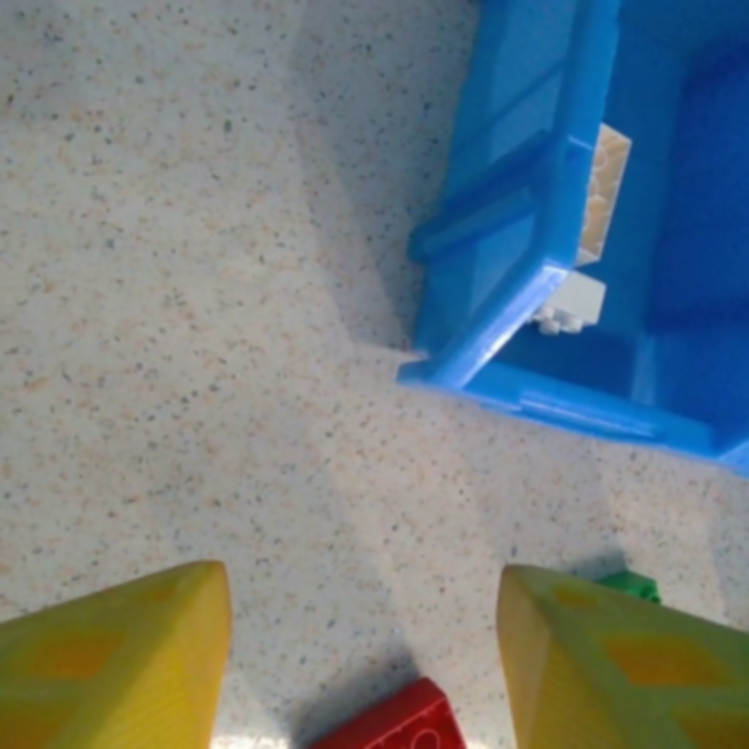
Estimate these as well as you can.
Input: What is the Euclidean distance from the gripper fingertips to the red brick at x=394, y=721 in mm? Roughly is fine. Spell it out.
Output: one hundred ninety-one millimetres
